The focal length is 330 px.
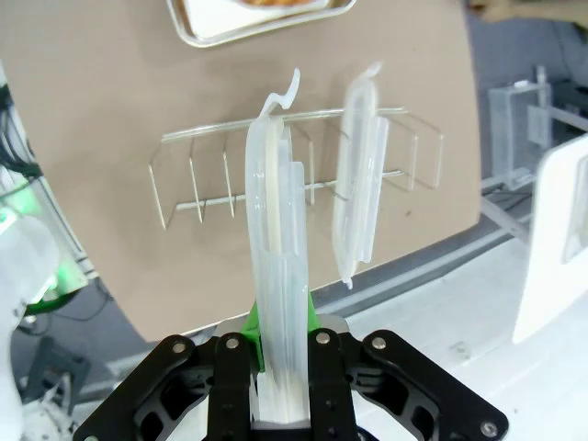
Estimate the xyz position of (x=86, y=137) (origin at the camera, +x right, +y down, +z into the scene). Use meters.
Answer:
(-0.263, -0.111, 0.349)

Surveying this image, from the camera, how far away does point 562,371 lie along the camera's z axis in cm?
101.9

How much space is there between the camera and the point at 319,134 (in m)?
0.402

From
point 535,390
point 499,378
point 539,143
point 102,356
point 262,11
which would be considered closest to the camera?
point 262,11

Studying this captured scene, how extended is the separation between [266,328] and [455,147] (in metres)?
0.431

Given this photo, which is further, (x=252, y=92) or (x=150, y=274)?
(x=150, y=274)

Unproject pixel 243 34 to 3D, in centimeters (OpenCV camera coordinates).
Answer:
(-6.1, -21.8, 33.3)

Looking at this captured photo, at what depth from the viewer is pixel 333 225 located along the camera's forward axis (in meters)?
0.444

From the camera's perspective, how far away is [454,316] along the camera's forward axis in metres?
1.618

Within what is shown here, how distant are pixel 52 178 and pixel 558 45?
7.313 ft

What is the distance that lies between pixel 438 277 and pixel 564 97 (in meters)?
1.315

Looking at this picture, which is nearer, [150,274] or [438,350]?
[150,274]

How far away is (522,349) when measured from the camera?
4.033 ft

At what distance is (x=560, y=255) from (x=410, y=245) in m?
0.503

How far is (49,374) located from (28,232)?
1605 mm

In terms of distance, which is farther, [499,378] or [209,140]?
[499,378]

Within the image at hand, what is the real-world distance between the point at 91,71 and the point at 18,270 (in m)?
0.355

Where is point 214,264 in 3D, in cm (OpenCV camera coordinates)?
(-11.5, 5.2, 44.8)

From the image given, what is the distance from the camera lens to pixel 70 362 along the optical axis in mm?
1564

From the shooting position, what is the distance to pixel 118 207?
0.391 metres

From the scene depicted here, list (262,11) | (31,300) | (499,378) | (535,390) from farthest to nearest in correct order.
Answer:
(499,378)
(535,390)
(31,300)
(262,11)

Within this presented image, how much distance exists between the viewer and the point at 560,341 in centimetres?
114.8

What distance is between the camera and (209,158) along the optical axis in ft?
1.282
